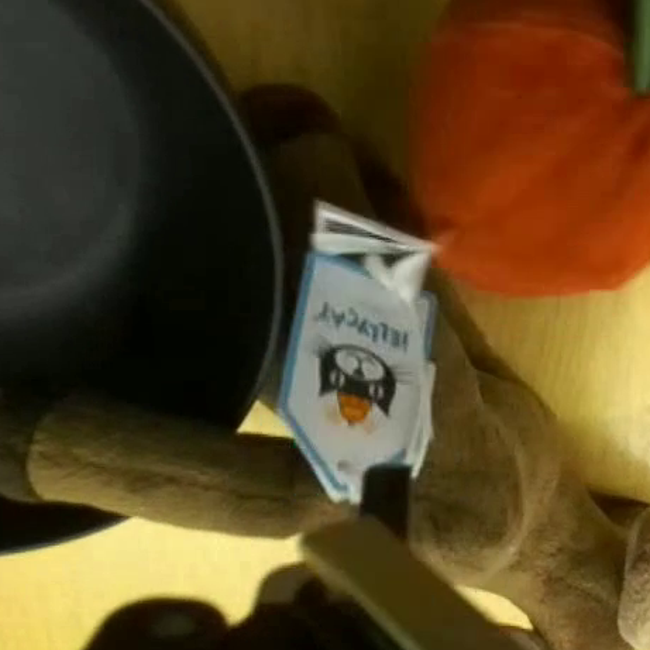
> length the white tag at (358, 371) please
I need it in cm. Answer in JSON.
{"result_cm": 6.1}
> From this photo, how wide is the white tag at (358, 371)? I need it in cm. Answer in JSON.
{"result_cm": 3.2}
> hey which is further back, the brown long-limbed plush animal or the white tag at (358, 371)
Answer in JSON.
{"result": "brown long-limbed plush animal"}
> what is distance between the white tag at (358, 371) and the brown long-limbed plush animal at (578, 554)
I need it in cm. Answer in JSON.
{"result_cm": 10.8}
